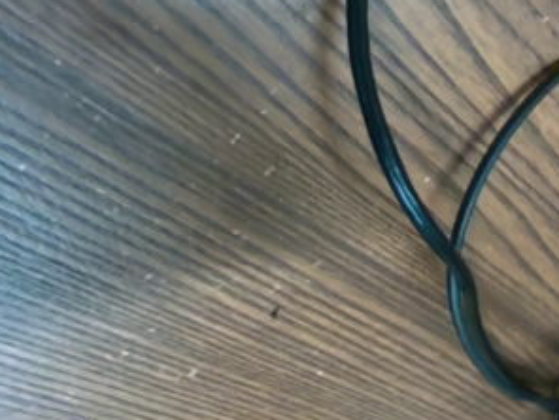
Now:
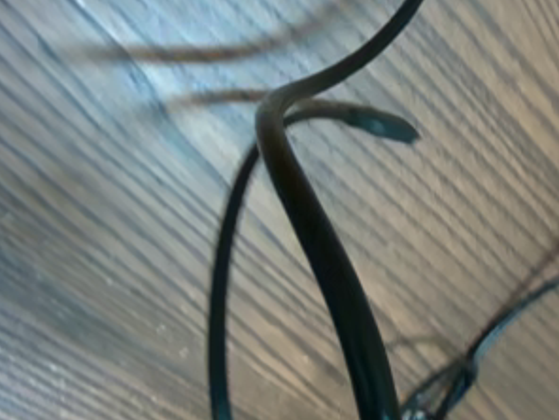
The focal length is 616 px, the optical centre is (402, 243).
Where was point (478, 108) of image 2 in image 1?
out of view
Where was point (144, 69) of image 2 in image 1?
out of view
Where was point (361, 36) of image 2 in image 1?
out of view
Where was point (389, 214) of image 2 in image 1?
out of view
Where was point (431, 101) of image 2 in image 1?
out of view
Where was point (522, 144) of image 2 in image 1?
out of view
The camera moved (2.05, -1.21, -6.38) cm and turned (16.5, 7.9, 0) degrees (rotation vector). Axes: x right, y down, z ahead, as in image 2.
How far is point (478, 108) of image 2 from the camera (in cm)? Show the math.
Match in image 1: out of view, so can't triangulate
Depth ≈ 25.3 cm
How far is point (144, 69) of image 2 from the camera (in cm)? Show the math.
Match in image 1: out of view, so can't triangulate
Depth ≈ 18.4 cm
